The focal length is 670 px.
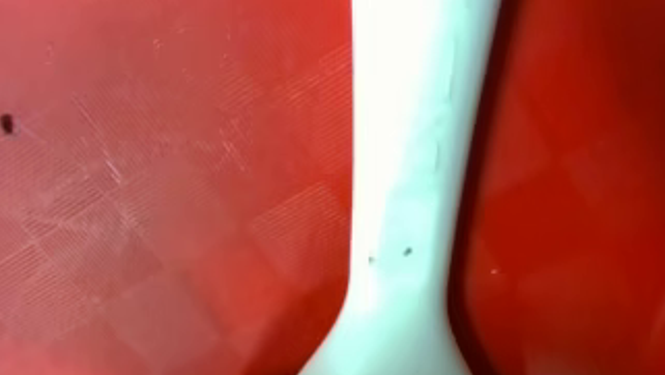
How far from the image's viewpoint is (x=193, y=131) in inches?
3.20

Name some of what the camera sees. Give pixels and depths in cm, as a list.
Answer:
- white spoon [417, 56]: 6.8 cm

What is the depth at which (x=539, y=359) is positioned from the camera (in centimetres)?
8.7

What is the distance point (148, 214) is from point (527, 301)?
49mm

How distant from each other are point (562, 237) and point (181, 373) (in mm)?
55

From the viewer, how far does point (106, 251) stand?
8.9 centimetres

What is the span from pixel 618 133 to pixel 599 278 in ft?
0.062

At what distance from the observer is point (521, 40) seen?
71 millimetres

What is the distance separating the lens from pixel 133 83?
80 millimetres

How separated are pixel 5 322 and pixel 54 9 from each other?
0.045 meters

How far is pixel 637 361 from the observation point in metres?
0.084

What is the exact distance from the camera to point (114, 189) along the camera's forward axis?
8.6cm

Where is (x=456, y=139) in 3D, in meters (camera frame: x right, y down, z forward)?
(0.013, -0.005, 0.072)

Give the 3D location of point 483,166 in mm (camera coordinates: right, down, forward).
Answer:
(18, -2, 78)

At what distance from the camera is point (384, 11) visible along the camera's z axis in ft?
0.218

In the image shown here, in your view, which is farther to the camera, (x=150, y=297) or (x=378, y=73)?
(x=150, y=297)
